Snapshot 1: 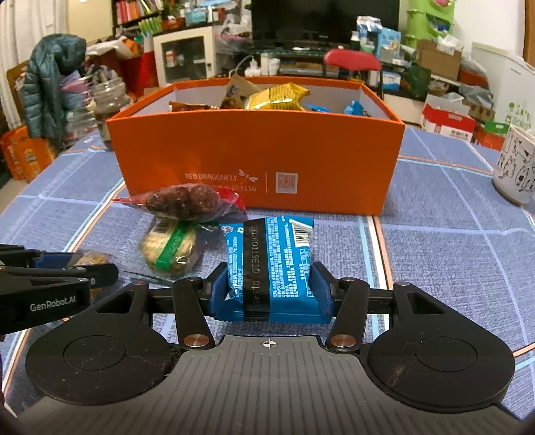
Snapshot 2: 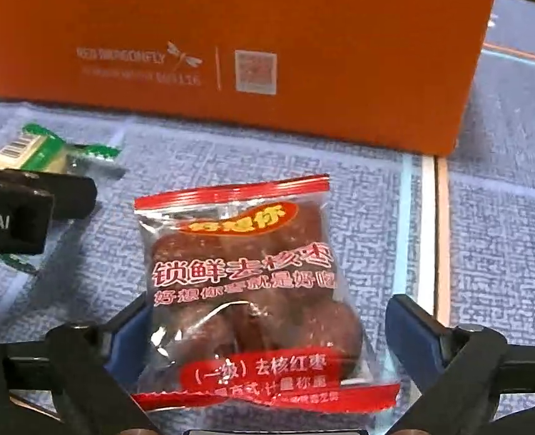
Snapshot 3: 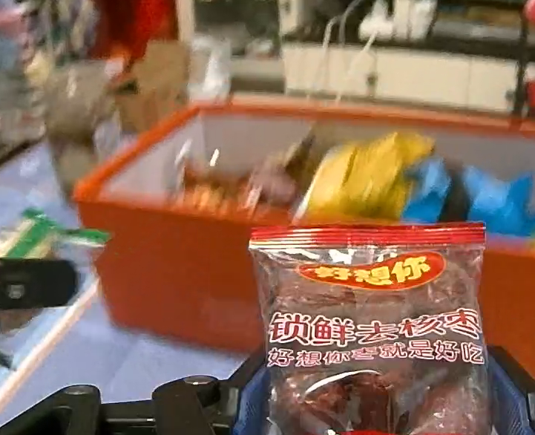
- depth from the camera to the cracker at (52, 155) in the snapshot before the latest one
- 19.5 cm, roughly.
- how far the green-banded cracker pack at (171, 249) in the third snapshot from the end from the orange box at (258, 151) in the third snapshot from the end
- About 10.9 cm apart.
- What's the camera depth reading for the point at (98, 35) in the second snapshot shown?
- Depth: 21.1 cm.
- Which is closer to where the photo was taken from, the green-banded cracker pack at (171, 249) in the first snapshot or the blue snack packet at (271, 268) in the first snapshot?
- The blue snack packet is the nearer one.
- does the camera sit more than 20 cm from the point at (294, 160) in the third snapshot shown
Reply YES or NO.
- YES
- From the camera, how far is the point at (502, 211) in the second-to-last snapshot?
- About 19.9 cm from the camera.
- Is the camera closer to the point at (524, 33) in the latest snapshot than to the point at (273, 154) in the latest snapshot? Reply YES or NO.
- NO
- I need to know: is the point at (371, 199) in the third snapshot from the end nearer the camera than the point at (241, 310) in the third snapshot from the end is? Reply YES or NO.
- NO
